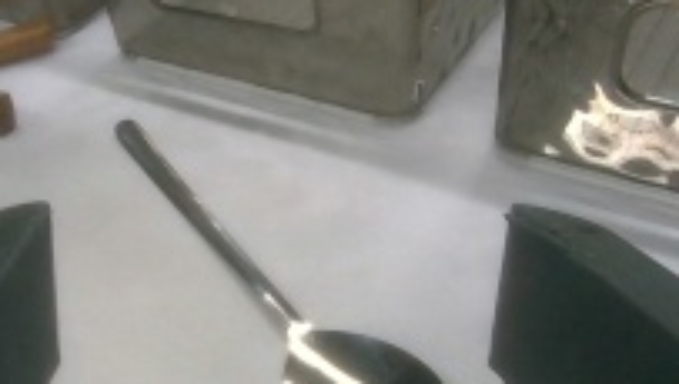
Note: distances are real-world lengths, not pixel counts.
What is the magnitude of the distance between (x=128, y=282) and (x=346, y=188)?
8.0cm

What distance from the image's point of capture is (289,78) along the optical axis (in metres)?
0.286

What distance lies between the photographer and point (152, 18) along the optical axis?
0.996 feet

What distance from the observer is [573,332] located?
8.7 centimetres

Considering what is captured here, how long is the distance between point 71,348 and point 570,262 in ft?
0.529

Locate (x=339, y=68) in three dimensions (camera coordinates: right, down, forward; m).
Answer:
(-0.001, -0.045, 0.271)

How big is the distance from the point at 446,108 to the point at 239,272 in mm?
107

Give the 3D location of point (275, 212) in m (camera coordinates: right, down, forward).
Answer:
(-0.022, 0.007, 0.245)

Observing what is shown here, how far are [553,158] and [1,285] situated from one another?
0.207m

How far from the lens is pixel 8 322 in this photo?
73 mm

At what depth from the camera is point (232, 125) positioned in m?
0.284

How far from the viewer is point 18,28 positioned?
332 mm

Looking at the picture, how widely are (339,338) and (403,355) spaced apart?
0.054 feet

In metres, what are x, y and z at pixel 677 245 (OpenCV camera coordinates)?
(0.094, 0.015, 0.226)

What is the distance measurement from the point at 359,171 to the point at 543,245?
168 millimetres

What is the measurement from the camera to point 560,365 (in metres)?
0.089

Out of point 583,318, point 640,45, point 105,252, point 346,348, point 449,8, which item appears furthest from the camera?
point 449,8

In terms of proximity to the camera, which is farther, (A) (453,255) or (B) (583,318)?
(A) (453,255)

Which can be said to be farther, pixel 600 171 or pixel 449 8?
pixel 449 8

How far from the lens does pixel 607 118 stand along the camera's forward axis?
0.231m

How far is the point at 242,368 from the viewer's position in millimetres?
197

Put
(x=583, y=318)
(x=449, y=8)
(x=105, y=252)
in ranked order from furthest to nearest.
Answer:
1. (x=449, y=8)
2. (x=105, y=252)
3. (x=583, y=318)
